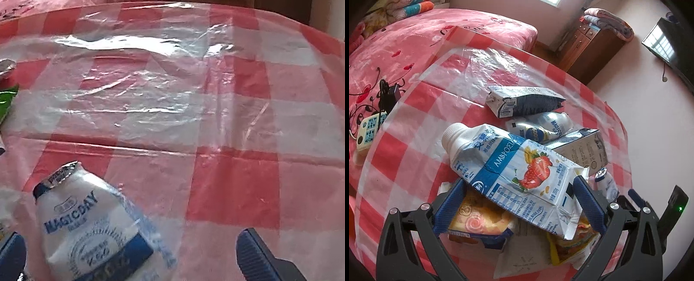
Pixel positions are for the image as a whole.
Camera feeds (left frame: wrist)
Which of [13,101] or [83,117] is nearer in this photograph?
[83,117]

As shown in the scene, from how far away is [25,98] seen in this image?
0.249 meters

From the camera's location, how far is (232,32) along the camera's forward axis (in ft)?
0.952

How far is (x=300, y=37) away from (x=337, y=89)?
0.300 ft

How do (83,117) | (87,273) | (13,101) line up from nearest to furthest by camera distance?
1. (87,273)
2. (83,117)
3. (13,101)

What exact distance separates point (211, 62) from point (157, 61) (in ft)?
0.169

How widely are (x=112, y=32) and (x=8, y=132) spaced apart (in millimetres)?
168

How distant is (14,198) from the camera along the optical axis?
0.174 meters

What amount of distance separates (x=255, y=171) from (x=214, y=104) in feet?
0.222

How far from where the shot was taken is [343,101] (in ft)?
0.730

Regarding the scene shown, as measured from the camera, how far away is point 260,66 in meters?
0.253

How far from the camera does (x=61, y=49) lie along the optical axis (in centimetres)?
30.3

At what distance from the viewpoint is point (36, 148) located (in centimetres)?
20.4

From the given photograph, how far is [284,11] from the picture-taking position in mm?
1271

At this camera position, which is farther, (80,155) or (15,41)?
(15,41)

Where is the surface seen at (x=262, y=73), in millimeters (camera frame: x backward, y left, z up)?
(-246, -83, 61)

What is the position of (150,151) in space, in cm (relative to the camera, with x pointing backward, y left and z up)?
(-19.6, 1.6, -0.8)
